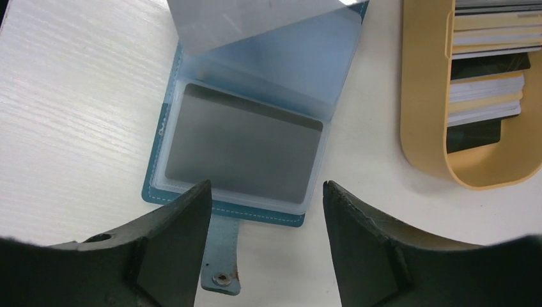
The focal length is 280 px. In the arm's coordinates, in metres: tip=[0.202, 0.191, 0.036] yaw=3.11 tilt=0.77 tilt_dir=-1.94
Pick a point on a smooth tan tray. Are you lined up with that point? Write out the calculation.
Smooth tan tray: pixel (493, 165)
Going straight down, the gripper lands at: (257, 177)
Error right in the picture ~ 0.180 m
Error up in the picture ~ -0.002 m
Picture right, in the arm's axes = (cos(yaw), sin(yaw)) = (cos(3.11), sin(3.11)) = (-1.000, 0.032)
Picture up, in the arm's axes = (-sin(yaw), cos(yaw)) = (-0.032, -1.000)
Move = error right * picture right + error up * picture up = 0.180 * (-1.000, 0.032) + (-0.002) * (-0.032, -1.000) = (-0.180, 0.008) m
Target = tip + move = (0.202, 0.191) + (-0.180, 0.008) = (0.022, 0.199) m
Distance to move = sqrt((-0.180)**2 + 0.008**2) = 0.180 m
Lined up (within 0.02 m)? 0.180 >= 0.02, so no
